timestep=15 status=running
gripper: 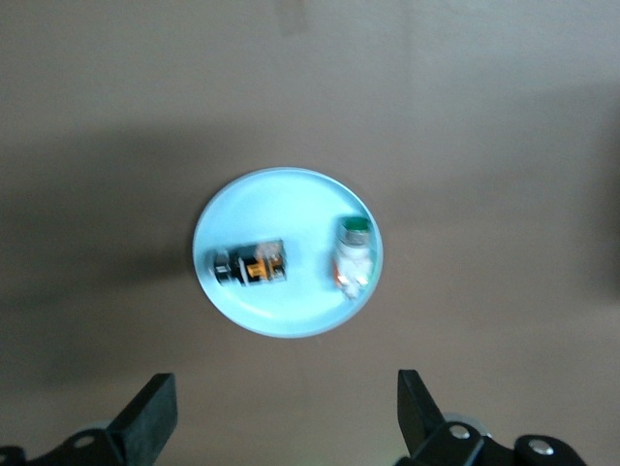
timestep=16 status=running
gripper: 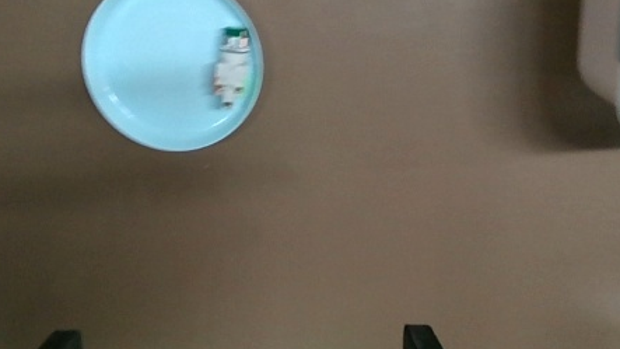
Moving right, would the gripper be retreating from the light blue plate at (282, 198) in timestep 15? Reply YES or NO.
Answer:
YES
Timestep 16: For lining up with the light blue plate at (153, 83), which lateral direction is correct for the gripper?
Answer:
Left
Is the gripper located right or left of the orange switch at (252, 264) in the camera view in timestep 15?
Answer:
Right
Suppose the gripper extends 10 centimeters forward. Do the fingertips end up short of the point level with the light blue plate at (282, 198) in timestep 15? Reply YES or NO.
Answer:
YES
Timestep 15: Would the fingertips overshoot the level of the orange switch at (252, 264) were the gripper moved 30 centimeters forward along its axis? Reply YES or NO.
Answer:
YES
